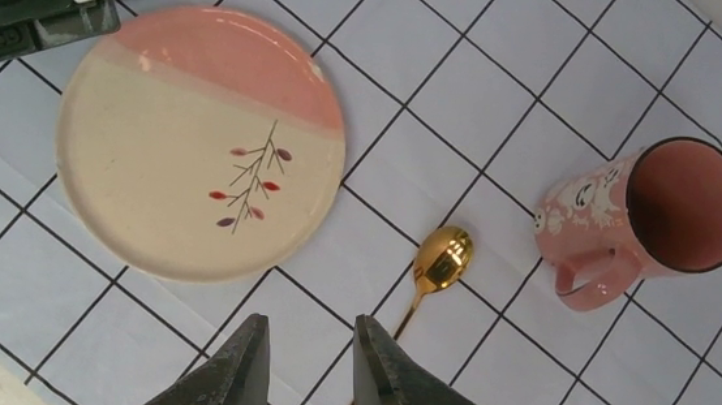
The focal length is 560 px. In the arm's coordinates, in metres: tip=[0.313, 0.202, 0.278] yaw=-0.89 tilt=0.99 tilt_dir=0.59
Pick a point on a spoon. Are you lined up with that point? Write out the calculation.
Spoon: pixel (445, 253)
Where the gripper would land, going straight down: (265, 315)
Error right in the picture ~ 0.131 m
Error up in the picture ~ 0.046 m
Picture right, in the arm's axes = (cos(yaw), sin(yaw)) = (cos(-0.89), sin(-0.89)) = (0.629, -0.777)
Picture up, in the arm's axes = (-sin(yaw), cos(yaw)) = (0.777, 0.629)
Move = error right * picture right + error up * picture up = 0.131 * (0.629, -0.777) + 0.046 * (0.777, 0.629) = (0.118, -0.073) m
Goal = tip + move = (0.313, 0.202) + (0.118, -0.073) = (0.431, 0.129) m
Distance to move = sqrt(0.118**2 + (-0.073)**2) = 0.139 m
Lined up (within 0.02 m)? 0.139 >= 0.02, so no
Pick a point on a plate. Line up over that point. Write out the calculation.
Plate: pixel (200, 133)
Where the gripper would land, going straight down: (265, 315)
Error right in the picture ~ -0.050 m
Error up in the picture ~ 0.135 m
Picture right, in the arm's axes = (cos(yaw), sin(yaw)) = (cos(-0.89), sin(-0.89)) = (0.629, -0.777)
Picture up, in the arm's axes = (-sin(yaw), cos(yaw)) = (0.777, 0.629)
Move = error right * picture right + error up * picture up = -0.050 * (0.629, -0.777) + 0.135 * (0.777, 0.629) = (0.073, 0.124) m
Goal = tip + move = (0.313, 0.202) + (0.073, 0.124) = (0.386, 0.326) m
Distance to move = sqrt(0.073**2 + 0.124**2) = 0.144 m
Lined up to begin with (within 0.02 m)? 0.144 >= 0.02, so no
